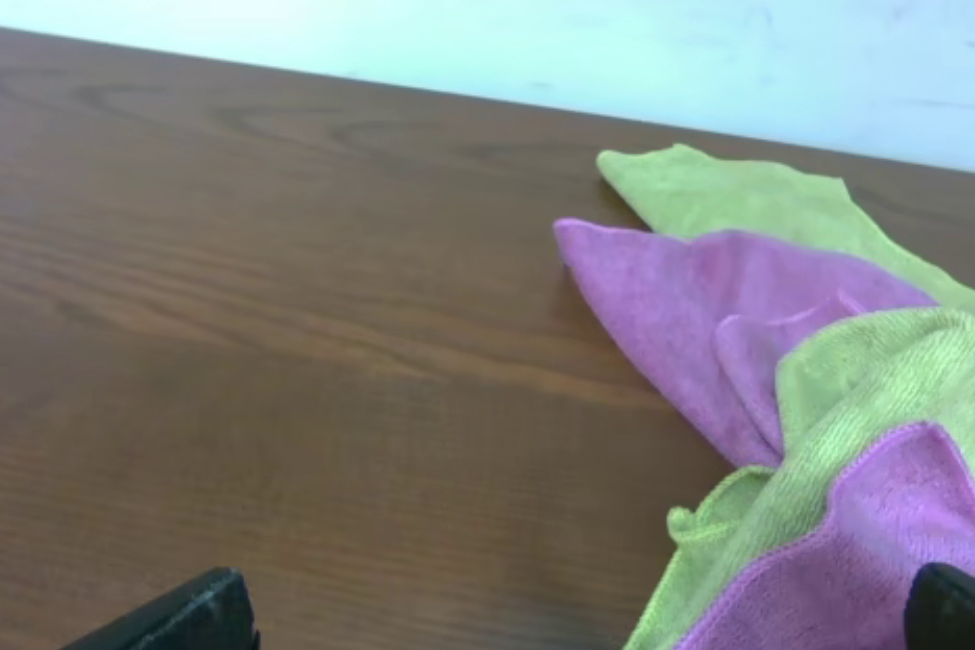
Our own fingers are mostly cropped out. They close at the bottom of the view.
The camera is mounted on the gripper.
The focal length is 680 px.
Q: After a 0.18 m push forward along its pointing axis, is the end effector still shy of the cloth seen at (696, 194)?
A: Yes
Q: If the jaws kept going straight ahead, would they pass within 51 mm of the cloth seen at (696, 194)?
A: No
